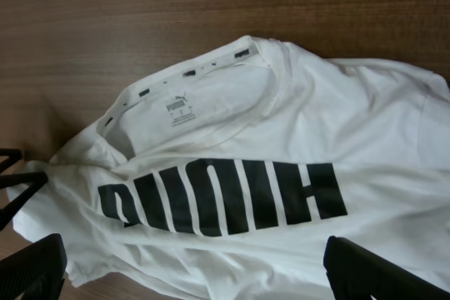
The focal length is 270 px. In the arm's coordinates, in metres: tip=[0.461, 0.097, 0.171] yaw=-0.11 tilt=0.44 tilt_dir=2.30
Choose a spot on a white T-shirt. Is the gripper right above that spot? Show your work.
White T-shirt: at (271, 148)
Spot straight below the gripper: (262, 162)
Offset right in the image ≈ 0.007 m
Offset up in the image ≈ 0.013 m
Image right, in the arm's axes = (cos(yaw), sin(yaw)) = (cos(-0.11), sin(-0.11)) = (0.994, -0.110)
Image up, in the arm's axes = (-sin(yaw), cos(yaw)) = (0.110, 0.994)
Move = offset right · image right + offset up · image up = 0.007 · (0.994, -0.110) + 0.013 · (0.110, 0.994) = (0.008, 0.012) m
New position = tip + move = (0.461, 0.097) + (0.008, 0.012) = (0.469, 0.109) m
Distance to move = √(0.008² + 0.012²) = 0.014 m
Lined up (within 0.02 m)? 0.014 < 0.02, so yes
